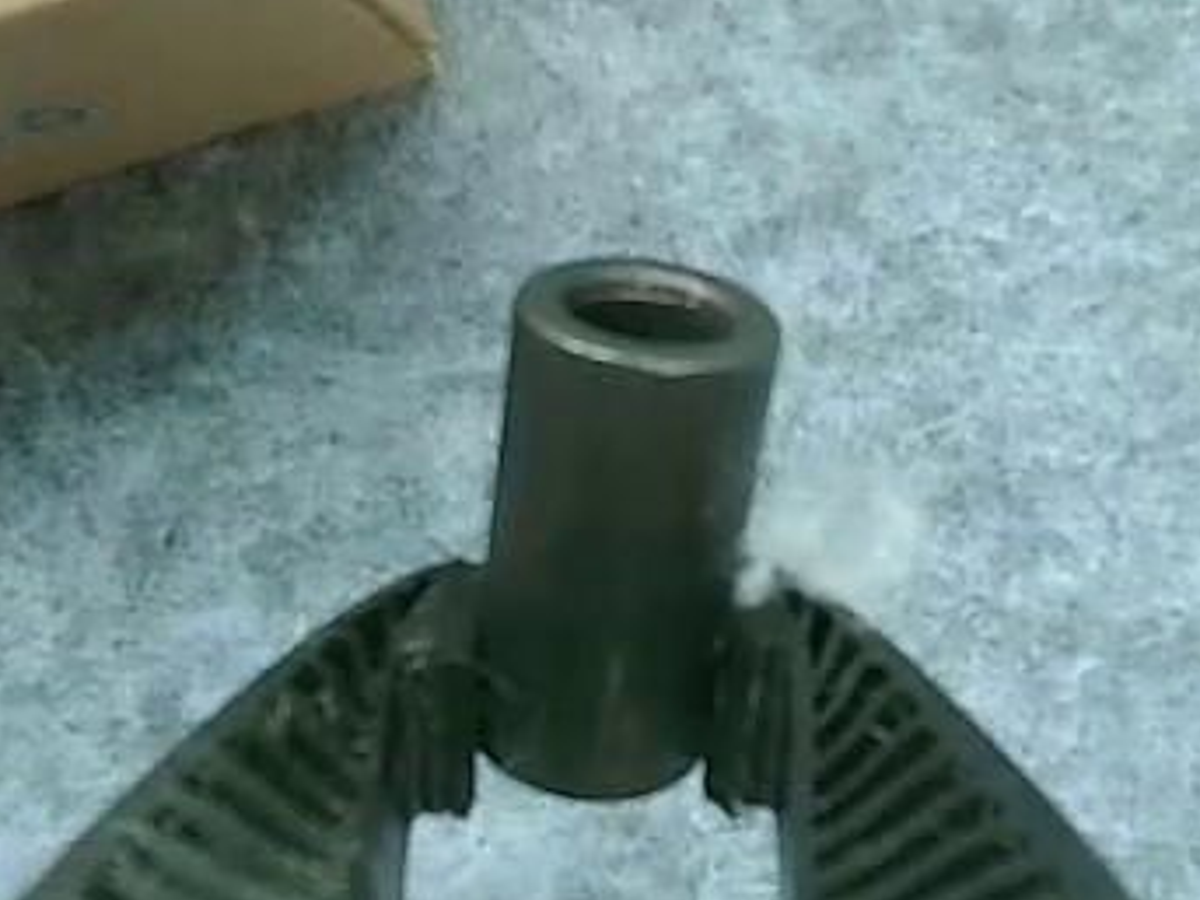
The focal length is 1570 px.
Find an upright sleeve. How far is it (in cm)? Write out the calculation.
Location: (631, 520)
Edges: (587, 795), (655, 260)
Apparent size = √((655 − 587)² + (795 − 260)²) = 539 px
Actual size ≈ 4.2 cm
Depth = focal length × actual size ÷ apparent size = 1570 × 4.2 ÷ 539 = 12.2 cm
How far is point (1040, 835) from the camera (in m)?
0.095
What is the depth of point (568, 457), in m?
0.110
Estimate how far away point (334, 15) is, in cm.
16.8
